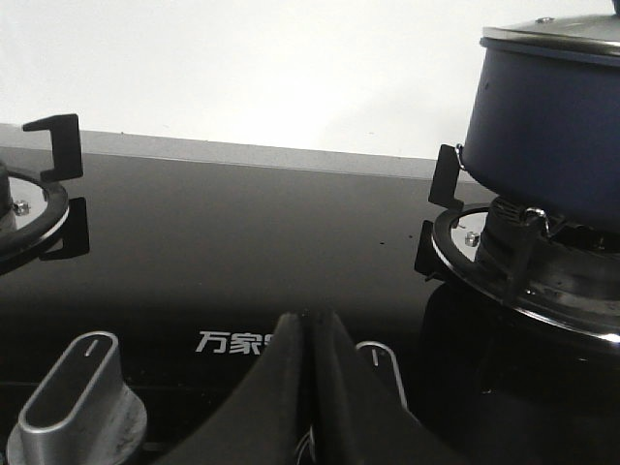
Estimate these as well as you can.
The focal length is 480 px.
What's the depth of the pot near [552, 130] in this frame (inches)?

Approximately 9.9 inches.

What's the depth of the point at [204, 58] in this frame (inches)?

Approximately 20.5 inches.

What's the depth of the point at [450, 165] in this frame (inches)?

Approximately 14.9 inches.

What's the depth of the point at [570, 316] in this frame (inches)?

Approximately 10.7 inches.

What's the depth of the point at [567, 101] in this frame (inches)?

Approximately 9.5 inches.

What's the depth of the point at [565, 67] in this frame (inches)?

Approximately 9.4 inches.

